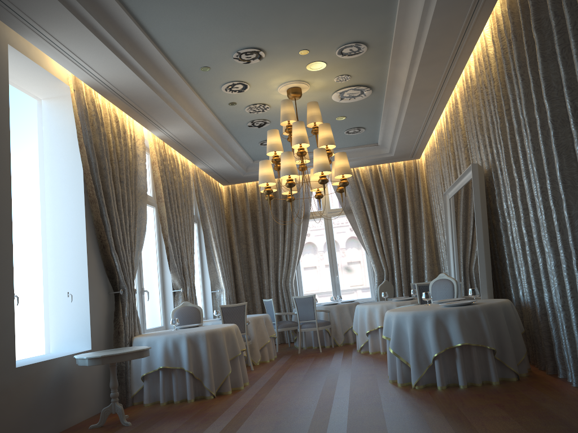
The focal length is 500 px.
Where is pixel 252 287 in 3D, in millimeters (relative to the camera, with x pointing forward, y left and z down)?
(12252, 891, 1734)

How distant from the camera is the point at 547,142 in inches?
191

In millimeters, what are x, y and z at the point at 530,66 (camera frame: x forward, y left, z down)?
(4982, -2402, -1497)

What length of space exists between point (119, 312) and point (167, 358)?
0.96m

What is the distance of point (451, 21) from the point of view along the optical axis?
5.76 meters

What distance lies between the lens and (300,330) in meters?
9.81

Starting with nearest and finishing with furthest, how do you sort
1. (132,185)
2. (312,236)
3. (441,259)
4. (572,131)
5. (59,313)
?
(572,131) < (59,313) < (132,185) < (441,259) < (312,236)

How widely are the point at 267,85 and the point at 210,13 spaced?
2.15 m

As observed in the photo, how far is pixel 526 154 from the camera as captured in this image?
5556mm

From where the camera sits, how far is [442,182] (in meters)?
10.2

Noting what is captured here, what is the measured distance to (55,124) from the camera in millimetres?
6552

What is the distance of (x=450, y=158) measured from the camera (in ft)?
30.5

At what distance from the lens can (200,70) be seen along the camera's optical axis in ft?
22.5

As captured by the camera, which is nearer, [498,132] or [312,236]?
[498,132]

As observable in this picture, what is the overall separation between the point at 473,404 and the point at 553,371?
1463mm

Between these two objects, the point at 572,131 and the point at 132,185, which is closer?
the point at 572,131

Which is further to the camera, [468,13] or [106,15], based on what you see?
[468,13]

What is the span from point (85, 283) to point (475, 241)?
17.1 ft

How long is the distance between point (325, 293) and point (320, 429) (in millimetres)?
14661

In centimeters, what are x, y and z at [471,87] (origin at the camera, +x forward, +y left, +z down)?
(737, -268, -191)

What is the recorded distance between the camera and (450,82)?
759 centimetres

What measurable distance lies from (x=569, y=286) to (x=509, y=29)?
2905 mm

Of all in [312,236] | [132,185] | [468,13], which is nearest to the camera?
[468,13]
